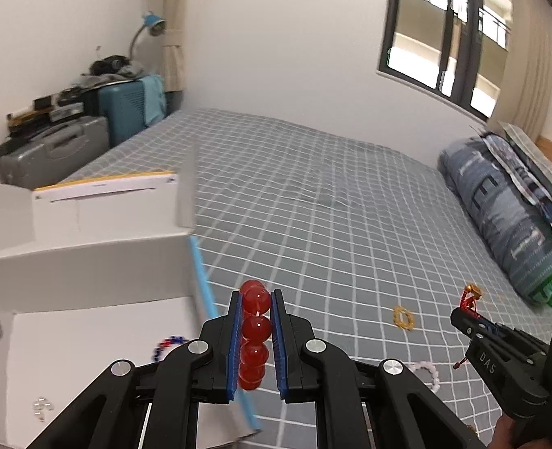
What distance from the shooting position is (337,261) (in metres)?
0.497

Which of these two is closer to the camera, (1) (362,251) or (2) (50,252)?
(2) (50,252)

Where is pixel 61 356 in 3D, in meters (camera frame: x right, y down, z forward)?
(-0.285, 0.173, 0.205)

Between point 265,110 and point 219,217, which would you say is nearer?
point 219,217

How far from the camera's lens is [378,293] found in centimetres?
43.7

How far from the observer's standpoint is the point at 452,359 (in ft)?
1.048

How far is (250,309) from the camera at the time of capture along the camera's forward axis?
4.36 inches

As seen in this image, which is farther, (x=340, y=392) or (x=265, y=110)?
(x=265, y=110)

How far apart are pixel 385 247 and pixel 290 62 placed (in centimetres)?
95.7

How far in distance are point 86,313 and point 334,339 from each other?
0.376m

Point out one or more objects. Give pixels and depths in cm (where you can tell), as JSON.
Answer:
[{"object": "grey checked bedsheet", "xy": [339, 217], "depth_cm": 65.5}, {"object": "pale pink bead bracelet", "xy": [429, 374]}, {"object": "open white box", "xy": [94, 274], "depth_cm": 25.5}, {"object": "blue-red bead bracelet", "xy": [168, 345]}, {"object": "red bead bracelet", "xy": [254, 327]}, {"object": "small gold bracelet", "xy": [403, 317]}]

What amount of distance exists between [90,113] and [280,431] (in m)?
1.166

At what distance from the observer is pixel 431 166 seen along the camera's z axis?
3.767 feet

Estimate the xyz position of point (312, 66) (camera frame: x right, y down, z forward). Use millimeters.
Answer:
(188, -751, 1015)

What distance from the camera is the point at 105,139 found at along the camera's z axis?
782 millimetres

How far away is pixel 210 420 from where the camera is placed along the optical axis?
0.212m

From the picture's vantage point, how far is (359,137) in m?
1.158

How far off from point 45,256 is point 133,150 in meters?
0.685
